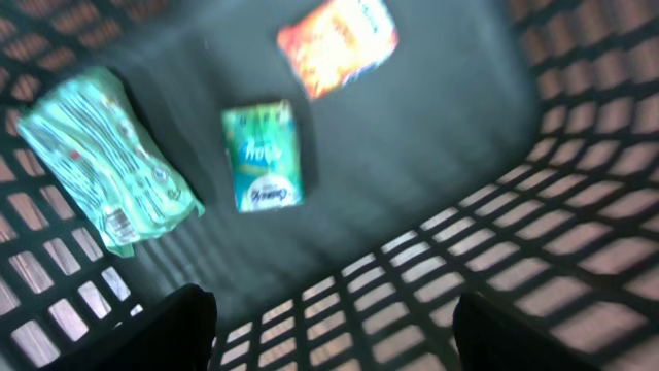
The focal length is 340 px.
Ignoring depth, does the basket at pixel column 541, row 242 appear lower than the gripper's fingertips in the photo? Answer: No.
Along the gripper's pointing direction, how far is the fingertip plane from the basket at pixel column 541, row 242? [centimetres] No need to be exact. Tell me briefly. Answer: Close to 8 centimeters.
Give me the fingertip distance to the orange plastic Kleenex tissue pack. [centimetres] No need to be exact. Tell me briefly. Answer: Approximately 19 centimeters.
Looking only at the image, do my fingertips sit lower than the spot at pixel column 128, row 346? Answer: No.
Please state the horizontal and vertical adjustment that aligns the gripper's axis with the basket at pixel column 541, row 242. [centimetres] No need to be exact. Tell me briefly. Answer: Move 12 centimeters to the right and 4 centimeters down.
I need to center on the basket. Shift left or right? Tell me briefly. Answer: Right.
